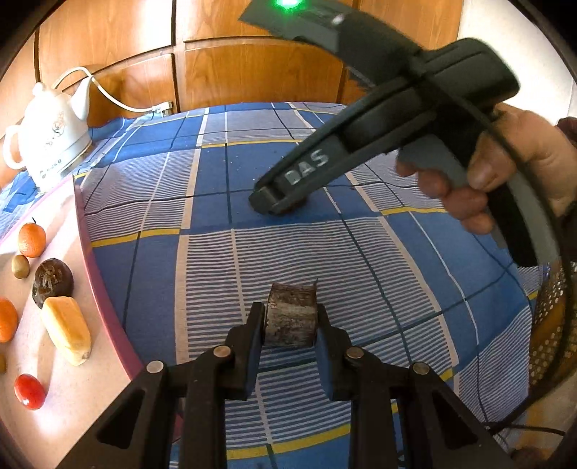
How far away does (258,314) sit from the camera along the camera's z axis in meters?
0.104

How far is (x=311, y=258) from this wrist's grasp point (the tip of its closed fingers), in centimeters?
4.4

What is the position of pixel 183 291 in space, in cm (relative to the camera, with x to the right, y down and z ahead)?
(-6.6, 2.5, 12.8)

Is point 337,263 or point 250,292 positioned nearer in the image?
point 250,292

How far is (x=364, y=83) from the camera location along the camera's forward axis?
6.2cm

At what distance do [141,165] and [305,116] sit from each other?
0.298m

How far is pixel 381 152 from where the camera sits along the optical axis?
2.46 inches

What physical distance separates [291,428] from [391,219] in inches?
7.44

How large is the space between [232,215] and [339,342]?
0.437 ft

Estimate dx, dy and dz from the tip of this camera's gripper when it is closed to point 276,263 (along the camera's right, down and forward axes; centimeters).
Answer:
(-0.7, -2.7, 2.1)

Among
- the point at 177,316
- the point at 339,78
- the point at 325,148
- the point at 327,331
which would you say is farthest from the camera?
the point at 339,78

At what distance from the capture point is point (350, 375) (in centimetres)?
6.9

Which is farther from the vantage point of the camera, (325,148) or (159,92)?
(159,92)

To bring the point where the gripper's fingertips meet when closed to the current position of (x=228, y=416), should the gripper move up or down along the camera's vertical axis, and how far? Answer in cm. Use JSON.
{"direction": "down", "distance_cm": 4.9}

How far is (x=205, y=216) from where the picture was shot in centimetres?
17.5

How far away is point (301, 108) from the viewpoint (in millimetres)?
386

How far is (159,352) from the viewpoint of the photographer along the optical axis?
102 mm

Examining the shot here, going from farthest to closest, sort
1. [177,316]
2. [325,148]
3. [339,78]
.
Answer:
[339,78] > [177,316] > [325,148]

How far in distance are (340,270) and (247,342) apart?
0.091 m

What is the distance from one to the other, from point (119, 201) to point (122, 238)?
0.200 ft

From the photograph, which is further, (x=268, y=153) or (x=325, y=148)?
(x=268, y=153)

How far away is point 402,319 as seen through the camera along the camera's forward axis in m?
0.129

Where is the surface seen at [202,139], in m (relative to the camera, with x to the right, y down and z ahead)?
(-0.121, -0.160, 0.271)

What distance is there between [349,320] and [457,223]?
0.656ft

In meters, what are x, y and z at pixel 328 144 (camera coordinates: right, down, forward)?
(0.015, -0.038, 0.070)

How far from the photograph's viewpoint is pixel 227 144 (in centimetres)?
26.3

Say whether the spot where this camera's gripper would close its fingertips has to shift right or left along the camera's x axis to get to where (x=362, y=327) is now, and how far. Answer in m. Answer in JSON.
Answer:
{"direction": "right", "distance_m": 0.047}
